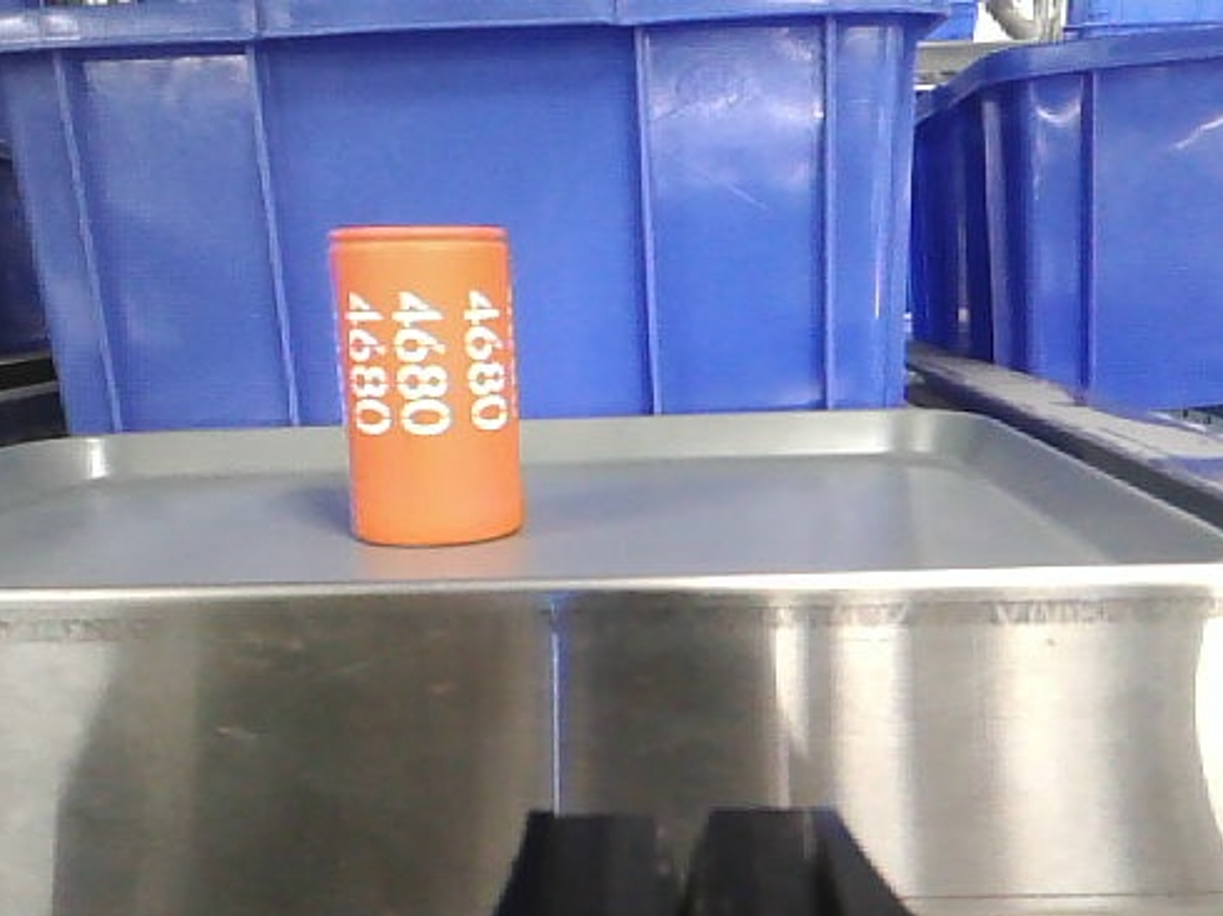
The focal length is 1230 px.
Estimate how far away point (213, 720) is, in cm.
21.6
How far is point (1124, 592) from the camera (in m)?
0.191
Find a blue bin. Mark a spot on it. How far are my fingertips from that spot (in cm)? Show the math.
Where the fingertips would meet: at (668, 864), depth ≈ 12.0 cm
Blue bin: at (687, 163), depth ≈ 45.8 cm
Forward = object depth - fingertip depth = 45.8 - 12.0 = 33.8 cm
Right of the fingertips ≈ 0.7 cm
Down from the fingertips ≈ -17.6 cm
Total distance = √(forward² + right² + down²) = √(33.8² + 0.7² + (-17.6)²) = 38.1 cm
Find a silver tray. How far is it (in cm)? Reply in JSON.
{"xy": [88, 497], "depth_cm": 42.1}
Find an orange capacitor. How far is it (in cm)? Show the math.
Location: (423, 293)
Opposite edges: (418, 229), (436, 543)
Size in pixels = √((436 - 418)² + (543 - 229)²) = 315 px
Real size ≈ 8.0 cm
Distance = focal length · real size / size in pixels = 1230 · 8.0 / 315 = 31.2 cm
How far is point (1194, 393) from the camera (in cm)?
61.4
